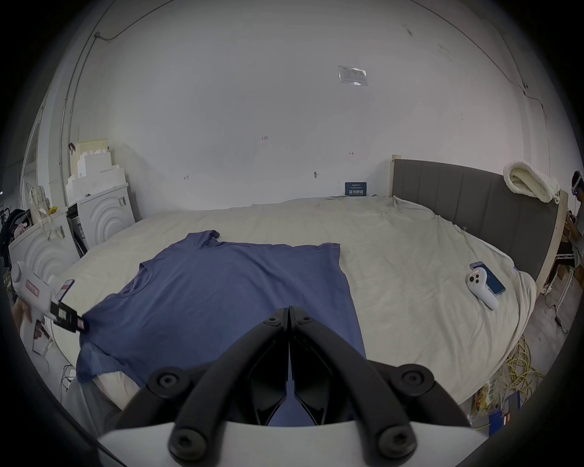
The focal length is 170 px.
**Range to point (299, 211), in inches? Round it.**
roughly 36in

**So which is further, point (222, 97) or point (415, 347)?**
point (222, 97)

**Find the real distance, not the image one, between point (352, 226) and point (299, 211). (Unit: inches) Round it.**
roughly 13in

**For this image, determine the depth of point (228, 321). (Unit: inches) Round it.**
roughly 12in

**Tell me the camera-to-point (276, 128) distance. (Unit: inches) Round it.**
roughly 41in

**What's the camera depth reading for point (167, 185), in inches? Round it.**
roughly 45in

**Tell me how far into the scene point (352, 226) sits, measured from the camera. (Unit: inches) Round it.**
roughly 27in

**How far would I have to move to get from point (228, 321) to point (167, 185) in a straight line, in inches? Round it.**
roughly 53in

